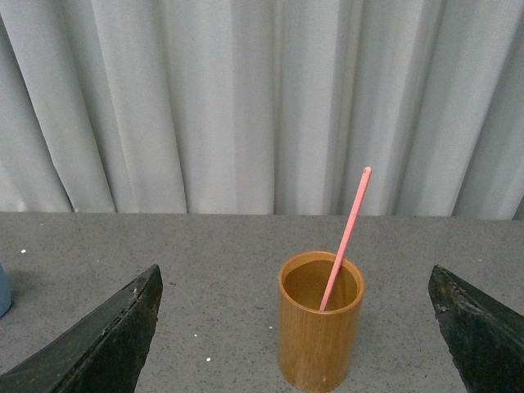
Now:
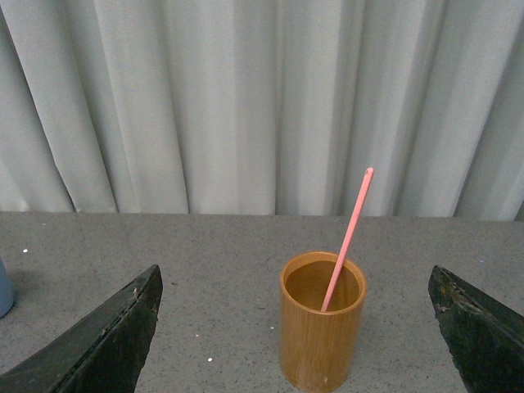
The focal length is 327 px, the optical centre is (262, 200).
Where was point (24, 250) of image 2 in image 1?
[23, 251]
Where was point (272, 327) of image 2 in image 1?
[270, 327]
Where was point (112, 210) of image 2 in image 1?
[111, 210]
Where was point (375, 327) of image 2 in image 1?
[373, 327]
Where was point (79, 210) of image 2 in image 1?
[77, 211]
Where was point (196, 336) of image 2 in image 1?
[195, 335]
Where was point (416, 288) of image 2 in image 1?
[414, 287]
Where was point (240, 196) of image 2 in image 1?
[238, 195]
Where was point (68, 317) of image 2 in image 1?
[66, 317]
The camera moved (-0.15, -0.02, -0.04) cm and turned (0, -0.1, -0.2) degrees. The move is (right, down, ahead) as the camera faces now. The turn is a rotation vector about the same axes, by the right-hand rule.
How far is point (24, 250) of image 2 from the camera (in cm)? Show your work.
In image 1: (23, 251)
Lens distortion: small
Without the rotation = (23, 251) rotated by (0, 0.1, 0.2) degrees = (24, 250)
Disparity in x = 24 - 24 = 0 px, too small to triangulate
Estimated depth: about 54.2 cm
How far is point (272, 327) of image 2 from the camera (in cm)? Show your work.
In image 1: (270, 327)
Lens distortion: small
Without the rotation = (270, 327) rotated by (0, 0.1, 0.2) degrees = (270, 327)
Disparity in x = 270 - 272 = -2 px, too small to triangulate
Estimated depth: about 41.2 cm
